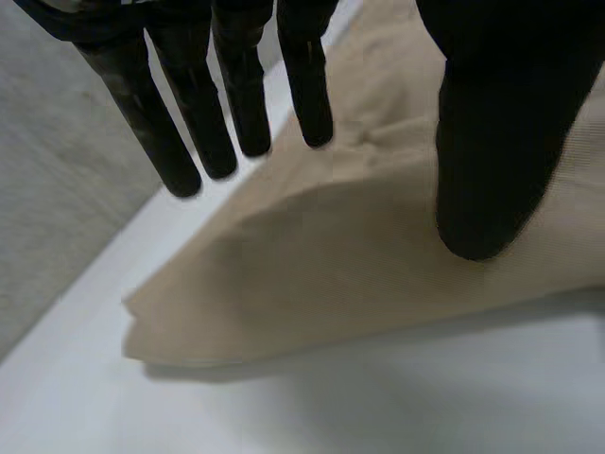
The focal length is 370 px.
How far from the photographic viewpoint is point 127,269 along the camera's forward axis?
0.408m

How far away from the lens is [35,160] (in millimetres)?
458

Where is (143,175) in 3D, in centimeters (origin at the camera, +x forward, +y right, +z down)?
(54.9, -23.8, -8.1)

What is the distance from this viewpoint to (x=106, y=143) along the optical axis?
0.515 meters

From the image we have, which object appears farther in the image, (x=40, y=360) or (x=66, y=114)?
(x=66, y=114)

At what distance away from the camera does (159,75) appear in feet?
1.849

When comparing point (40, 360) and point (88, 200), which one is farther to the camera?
point (88, 200)

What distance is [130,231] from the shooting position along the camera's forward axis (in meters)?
0.498

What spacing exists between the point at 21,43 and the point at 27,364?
0.380 meters

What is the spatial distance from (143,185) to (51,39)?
21.4 centimetres

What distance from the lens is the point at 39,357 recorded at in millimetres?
367

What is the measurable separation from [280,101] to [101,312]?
33.8 cm

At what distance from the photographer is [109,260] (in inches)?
18.22

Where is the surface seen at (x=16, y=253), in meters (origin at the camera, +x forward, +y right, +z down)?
(0.443, -0.345, 0.029)

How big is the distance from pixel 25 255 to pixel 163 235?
0.185 metres

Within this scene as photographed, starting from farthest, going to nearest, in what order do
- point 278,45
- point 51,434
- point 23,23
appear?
point 278,45
point 23,23
point 51,434

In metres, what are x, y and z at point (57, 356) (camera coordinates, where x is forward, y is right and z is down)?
(0.340, -0.228, 0.117)

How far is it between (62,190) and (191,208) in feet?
0.621

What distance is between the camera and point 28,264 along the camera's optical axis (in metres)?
0.451

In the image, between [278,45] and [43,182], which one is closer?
[43,182]

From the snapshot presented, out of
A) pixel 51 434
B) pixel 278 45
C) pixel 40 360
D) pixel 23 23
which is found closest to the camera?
pixel 51 434

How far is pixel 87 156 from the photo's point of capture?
498mm

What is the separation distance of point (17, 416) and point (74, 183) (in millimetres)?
295
